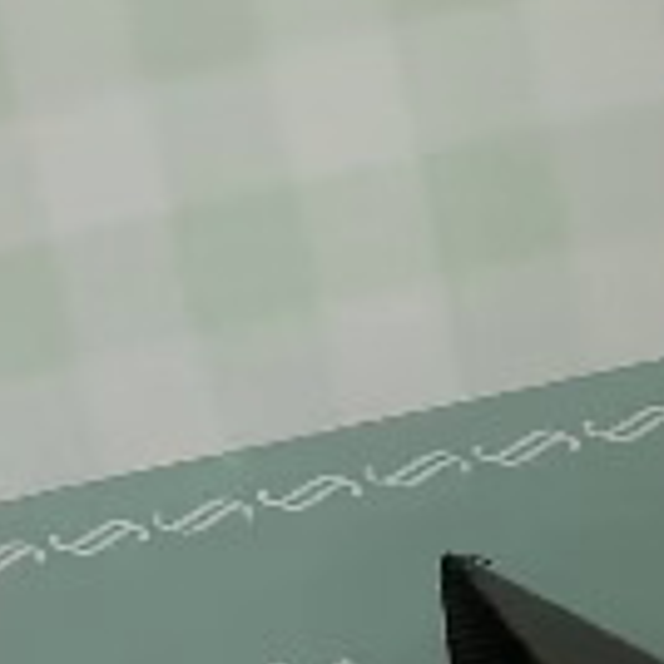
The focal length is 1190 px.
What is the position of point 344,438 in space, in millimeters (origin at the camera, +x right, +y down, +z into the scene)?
(4, 34, 386)

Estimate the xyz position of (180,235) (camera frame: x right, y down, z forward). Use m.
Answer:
(-0.048, -0.031, 0.380)

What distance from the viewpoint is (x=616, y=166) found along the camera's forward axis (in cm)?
38.3

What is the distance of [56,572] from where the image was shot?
38.6cm

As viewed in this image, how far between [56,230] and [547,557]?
0.624 ft

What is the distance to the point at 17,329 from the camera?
1.247 ft

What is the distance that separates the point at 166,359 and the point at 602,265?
14.1 cm

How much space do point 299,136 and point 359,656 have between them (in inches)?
6.70

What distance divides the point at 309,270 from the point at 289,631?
119 mm

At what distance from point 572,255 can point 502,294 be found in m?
0.03

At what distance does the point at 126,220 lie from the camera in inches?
14.92

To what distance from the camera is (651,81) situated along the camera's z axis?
0.38 m

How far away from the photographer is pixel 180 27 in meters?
0.38

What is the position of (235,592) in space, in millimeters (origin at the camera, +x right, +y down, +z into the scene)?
(-32, 86, 388)

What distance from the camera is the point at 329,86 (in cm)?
37.8

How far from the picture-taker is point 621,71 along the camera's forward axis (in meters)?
0.38

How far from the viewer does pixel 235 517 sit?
1.267 feet

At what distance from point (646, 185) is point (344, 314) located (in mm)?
101
